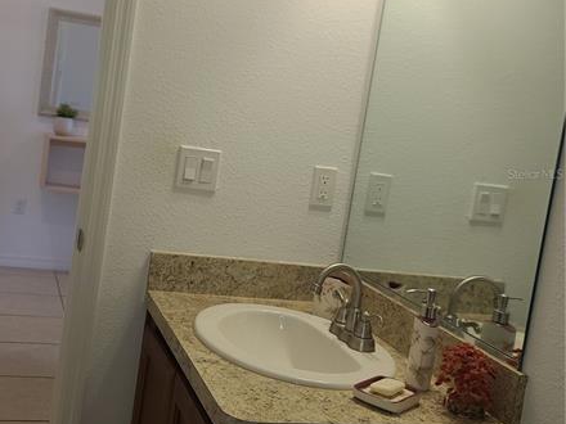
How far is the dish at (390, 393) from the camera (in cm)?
136.3
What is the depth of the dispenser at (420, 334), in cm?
146.4
